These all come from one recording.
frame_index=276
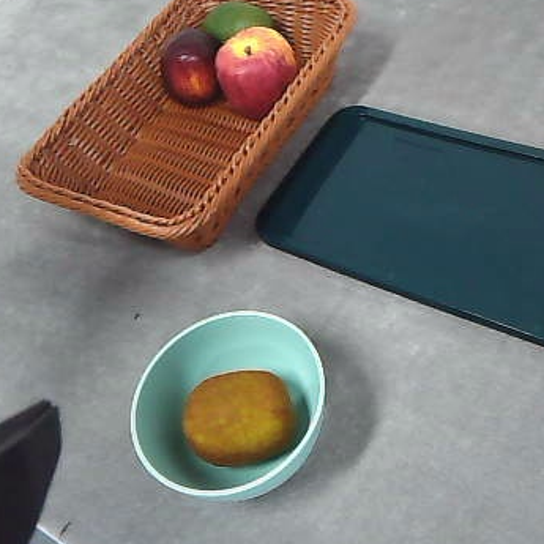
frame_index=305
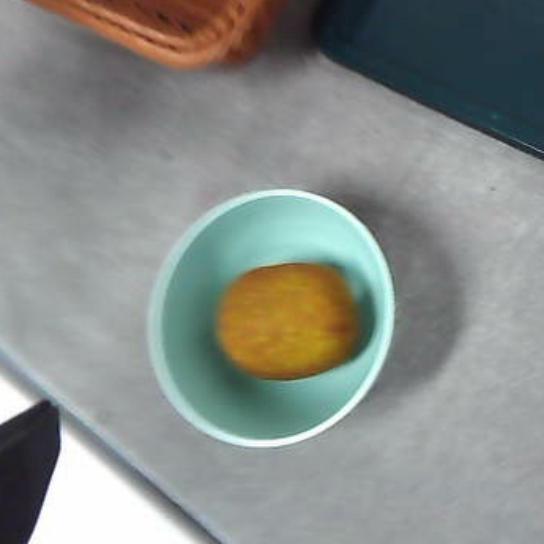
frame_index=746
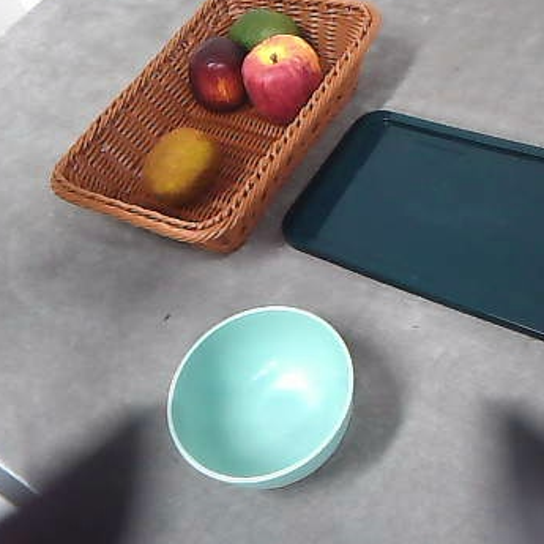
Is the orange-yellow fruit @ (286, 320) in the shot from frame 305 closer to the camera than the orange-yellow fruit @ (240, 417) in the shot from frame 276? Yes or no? Yes.
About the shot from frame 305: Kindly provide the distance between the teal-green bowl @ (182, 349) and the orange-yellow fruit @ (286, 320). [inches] 2.1 inches.
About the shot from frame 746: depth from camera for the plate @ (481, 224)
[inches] 21.5 inches.
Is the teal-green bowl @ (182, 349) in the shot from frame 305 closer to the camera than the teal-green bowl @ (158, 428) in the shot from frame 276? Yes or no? Yes.
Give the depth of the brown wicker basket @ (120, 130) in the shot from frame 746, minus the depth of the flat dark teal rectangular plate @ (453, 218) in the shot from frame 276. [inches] 4.0 inches.
